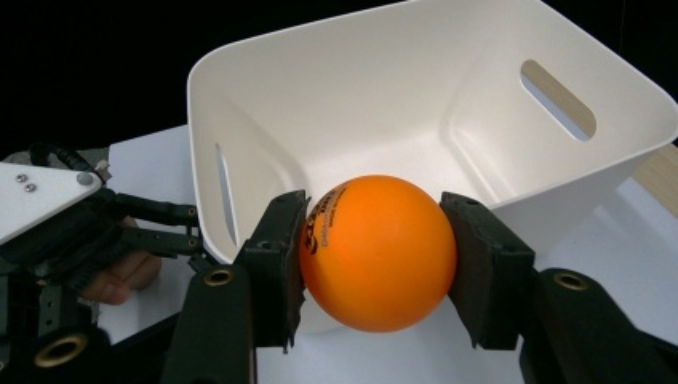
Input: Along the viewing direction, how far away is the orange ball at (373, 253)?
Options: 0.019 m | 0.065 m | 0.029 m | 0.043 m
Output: 0.065 m
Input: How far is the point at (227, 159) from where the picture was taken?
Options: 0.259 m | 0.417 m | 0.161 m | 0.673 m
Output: 0.259 m
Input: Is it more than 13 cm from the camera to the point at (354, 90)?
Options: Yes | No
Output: Yes
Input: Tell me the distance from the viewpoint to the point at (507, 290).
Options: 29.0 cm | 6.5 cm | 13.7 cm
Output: 6.5 cm
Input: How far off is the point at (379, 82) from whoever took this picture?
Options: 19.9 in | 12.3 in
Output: 12.3 in
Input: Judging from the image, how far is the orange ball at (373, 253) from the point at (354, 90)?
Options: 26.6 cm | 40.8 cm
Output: 26.6 cm
